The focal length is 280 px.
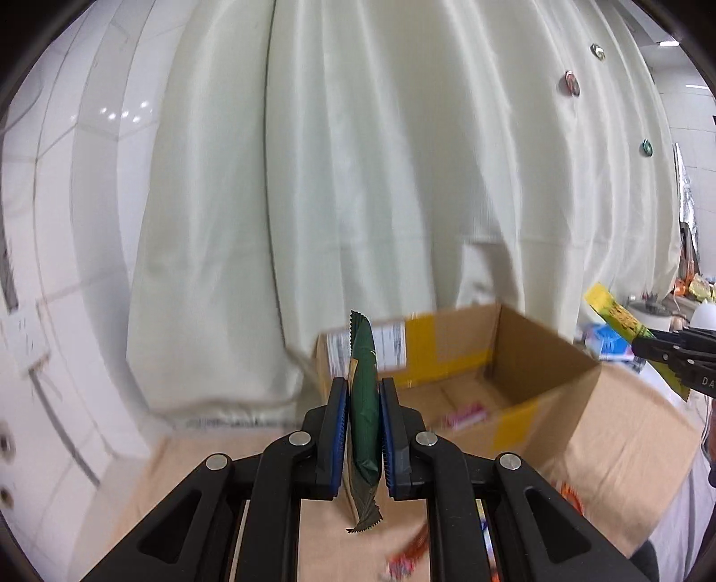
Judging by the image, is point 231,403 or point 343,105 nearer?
point 343,105

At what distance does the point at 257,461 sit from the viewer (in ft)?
0.23

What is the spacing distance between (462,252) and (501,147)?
0.20m

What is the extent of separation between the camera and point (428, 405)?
470mm

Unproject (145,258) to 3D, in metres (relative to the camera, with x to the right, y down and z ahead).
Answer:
(-0.299, -0.072, 0.285)

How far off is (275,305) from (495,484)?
39.3 centimetres

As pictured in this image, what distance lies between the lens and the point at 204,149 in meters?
0.26

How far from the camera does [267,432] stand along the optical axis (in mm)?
473

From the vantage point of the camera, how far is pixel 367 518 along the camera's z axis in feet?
0.29

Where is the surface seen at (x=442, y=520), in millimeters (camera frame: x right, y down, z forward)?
(18, 47, 46)

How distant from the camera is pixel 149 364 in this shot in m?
0.35

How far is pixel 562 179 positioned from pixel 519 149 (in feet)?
0.32

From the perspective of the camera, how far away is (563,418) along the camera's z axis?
0.27m

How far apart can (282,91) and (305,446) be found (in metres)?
0.40

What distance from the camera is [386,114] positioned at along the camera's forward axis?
339 millimetres

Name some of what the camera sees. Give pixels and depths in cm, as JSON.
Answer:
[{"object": "dark green snack packet", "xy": [364, 403], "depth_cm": 10.2}, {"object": "box floor", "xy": [434, 397], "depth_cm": 48.9}]

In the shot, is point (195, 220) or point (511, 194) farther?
point (511, 194)
